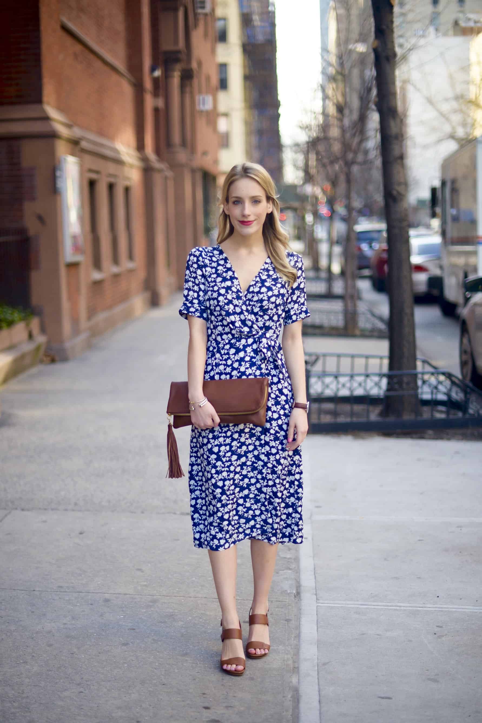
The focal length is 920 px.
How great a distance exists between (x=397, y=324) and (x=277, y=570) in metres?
4.22

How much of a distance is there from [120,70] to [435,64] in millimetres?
10033

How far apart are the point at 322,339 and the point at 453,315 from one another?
5494mm

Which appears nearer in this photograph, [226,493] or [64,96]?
[226,493]

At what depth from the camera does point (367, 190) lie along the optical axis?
147ft

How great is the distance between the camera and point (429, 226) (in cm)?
7244

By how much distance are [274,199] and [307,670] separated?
183 centimetres

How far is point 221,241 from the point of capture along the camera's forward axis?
12.0 feet

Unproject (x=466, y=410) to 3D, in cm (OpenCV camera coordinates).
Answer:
(194, 42, 794)

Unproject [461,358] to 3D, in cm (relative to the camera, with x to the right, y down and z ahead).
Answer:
(256, -3, 1070)

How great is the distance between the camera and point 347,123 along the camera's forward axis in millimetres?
21984

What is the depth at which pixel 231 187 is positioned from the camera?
355 cm

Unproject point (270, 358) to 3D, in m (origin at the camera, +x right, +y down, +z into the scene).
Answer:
(0.12, -0.01, 3.58)

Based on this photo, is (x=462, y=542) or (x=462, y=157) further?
(x=462, y=157)

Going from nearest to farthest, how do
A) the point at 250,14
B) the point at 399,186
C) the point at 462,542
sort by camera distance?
the point at 462,542 → the point at 399,186 → the point at 250,14

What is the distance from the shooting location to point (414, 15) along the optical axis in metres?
13.1

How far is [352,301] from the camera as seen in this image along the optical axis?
18.4 m

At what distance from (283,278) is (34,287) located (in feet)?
30.1

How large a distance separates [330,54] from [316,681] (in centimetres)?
1633

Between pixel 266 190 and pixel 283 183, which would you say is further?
pixel 283 183

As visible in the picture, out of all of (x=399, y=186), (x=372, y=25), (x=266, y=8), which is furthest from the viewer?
(x=266, y=8)

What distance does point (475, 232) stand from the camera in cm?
1537

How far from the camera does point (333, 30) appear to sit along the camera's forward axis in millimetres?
17641
